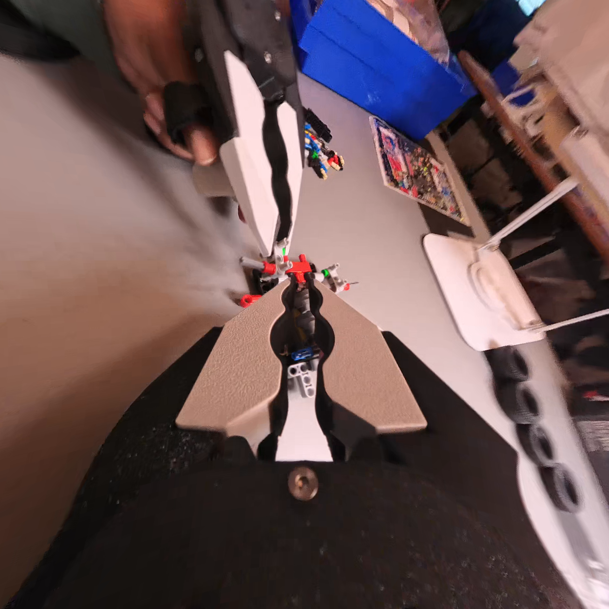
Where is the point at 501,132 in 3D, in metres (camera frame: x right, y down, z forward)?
(1.188, -1.034, 1.538)

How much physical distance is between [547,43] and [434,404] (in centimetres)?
44.0

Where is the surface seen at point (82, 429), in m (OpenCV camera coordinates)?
(-0.108, 0.061, 0.124)

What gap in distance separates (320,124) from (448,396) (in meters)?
0.37

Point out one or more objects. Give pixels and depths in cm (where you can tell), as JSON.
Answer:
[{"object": "printed sheet", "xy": [415, 171], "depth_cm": 43.5}, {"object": "assembly", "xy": [298, 268]}, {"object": "blue bin", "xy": [379, 66], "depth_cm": 37.5}]

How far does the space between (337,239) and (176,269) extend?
16.1 cm

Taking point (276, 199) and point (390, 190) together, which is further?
point (390, 190)

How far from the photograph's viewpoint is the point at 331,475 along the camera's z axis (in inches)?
1.99

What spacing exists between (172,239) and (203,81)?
0.10 metres

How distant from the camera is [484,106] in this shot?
5.536 ft

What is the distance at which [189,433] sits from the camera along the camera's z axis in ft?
0.20

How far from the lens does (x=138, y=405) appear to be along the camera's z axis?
68mm

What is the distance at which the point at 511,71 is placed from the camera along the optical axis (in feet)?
5.55

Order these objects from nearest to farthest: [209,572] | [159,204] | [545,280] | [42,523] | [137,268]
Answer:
1. [209,572]
2. [42,523]
3. [137,268]
4. [159,204]
5. [545,280]

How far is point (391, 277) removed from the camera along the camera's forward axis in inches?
11.29

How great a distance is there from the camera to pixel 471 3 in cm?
304.0

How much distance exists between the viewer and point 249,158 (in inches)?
5.43

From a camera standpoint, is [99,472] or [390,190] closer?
[99,472]
